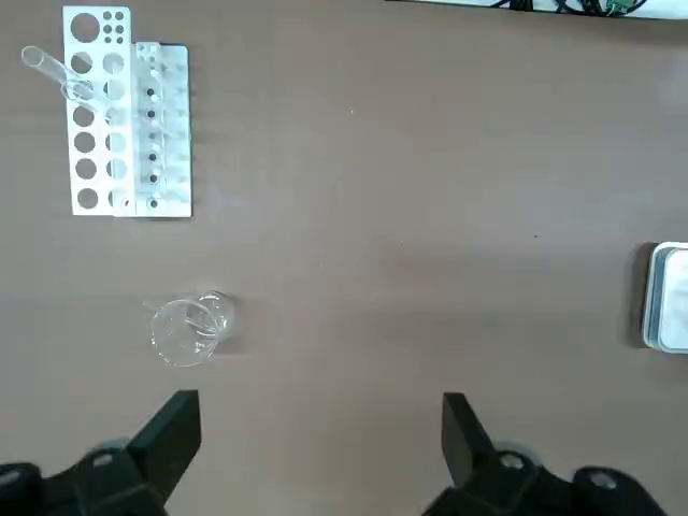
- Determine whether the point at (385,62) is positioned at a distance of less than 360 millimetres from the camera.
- No
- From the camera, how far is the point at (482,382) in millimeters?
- 590 millimetres
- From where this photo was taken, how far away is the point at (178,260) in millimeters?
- 564 millimetres
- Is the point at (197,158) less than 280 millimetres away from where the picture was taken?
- No
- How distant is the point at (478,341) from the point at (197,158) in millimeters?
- 460 millimetres
